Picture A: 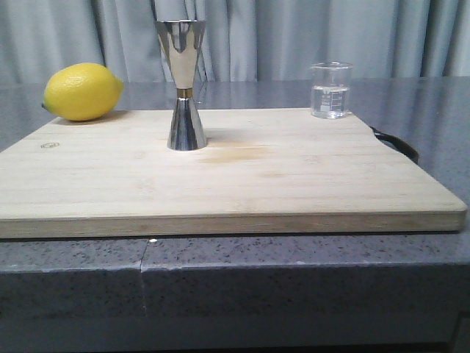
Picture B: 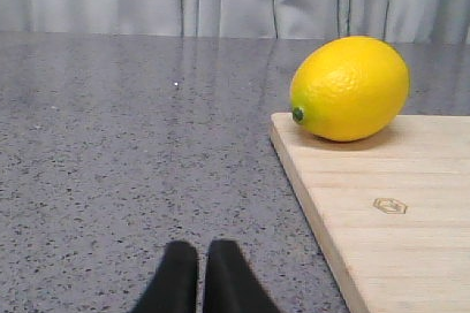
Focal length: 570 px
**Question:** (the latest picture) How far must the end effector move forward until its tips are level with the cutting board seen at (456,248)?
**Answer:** That'd be 5.2 in.

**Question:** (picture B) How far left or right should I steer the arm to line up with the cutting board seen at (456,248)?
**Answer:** 4.8 in right, roughly.

